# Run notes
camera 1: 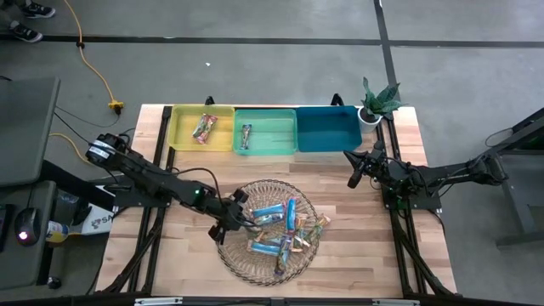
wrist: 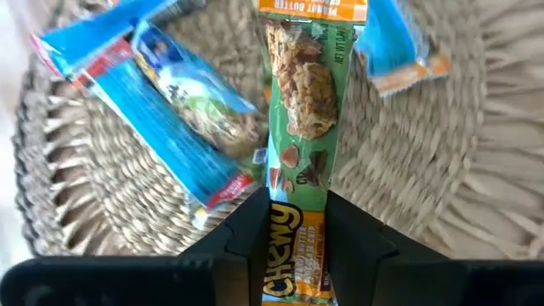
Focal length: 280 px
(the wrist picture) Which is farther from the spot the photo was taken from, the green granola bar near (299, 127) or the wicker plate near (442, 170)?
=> The wicker plate.
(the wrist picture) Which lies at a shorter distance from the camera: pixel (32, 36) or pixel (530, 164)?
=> Pixel (530, 164).
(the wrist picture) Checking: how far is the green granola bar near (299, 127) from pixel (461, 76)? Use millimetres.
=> 118mm.
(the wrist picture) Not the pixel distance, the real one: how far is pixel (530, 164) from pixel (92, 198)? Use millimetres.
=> 260mm.
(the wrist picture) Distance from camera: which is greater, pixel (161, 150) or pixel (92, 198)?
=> Pixel (92, 198).
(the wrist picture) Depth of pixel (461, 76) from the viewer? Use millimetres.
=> 149mm.
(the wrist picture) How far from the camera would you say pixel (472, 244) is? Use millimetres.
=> 134mm.
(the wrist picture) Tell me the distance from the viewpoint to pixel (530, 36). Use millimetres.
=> 148mm.
